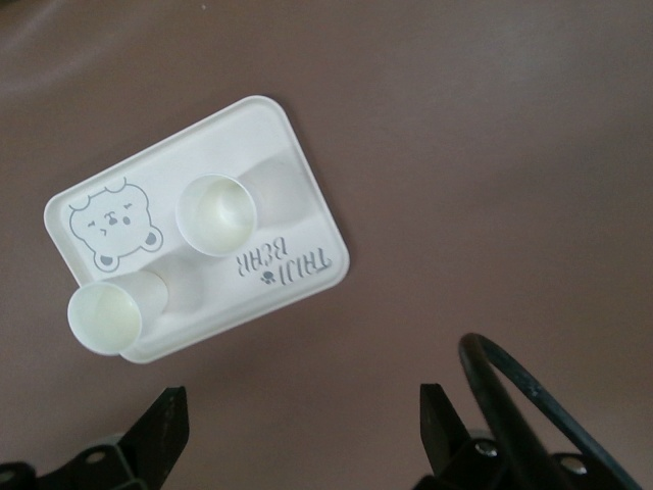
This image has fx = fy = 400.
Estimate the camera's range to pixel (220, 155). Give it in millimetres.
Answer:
427 millimetres
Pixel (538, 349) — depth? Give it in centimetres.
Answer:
44.7 centimetres
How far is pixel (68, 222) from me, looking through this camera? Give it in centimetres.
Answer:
45.2 centimetres
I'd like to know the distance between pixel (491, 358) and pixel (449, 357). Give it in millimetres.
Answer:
324 millimetres
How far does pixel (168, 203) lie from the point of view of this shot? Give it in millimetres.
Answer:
441 millimetres
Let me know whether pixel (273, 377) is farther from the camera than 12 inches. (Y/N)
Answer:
Y
